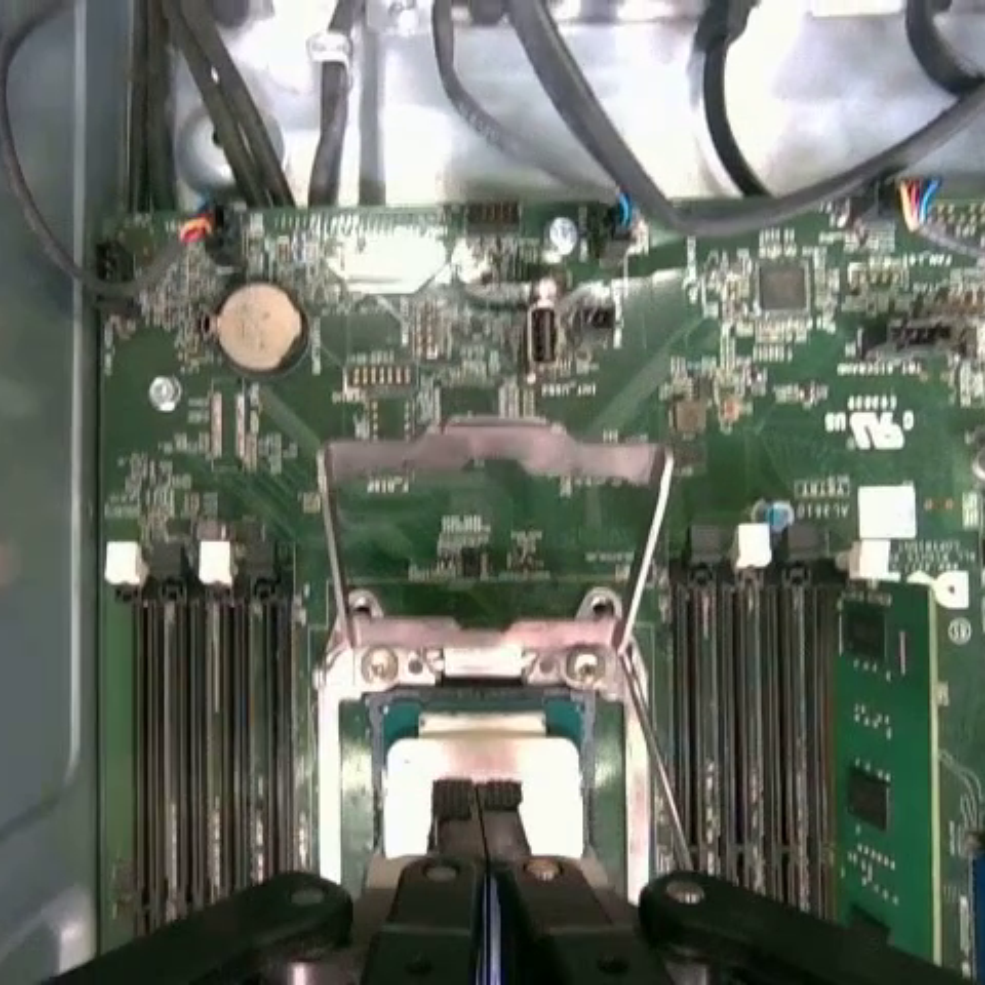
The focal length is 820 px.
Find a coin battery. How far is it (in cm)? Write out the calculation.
Pixel: (257, 325)
Edge pixels: (219, 299), (301, 354)
Size in the image = √((301 − 219)² + (354 − 299)²) = 99 px
True size ≈ 2.3 cm
Depth = focal length × true size ÷ size in the image = 820 × 2.3 ÷ 99 = 19.1 cm
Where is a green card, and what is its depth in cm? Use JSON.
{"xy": [889, 760], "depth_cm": 16.2}
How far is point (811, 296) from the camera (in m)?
0.19
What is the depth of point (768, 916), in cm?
9.9
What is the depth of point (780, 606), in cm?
18.3
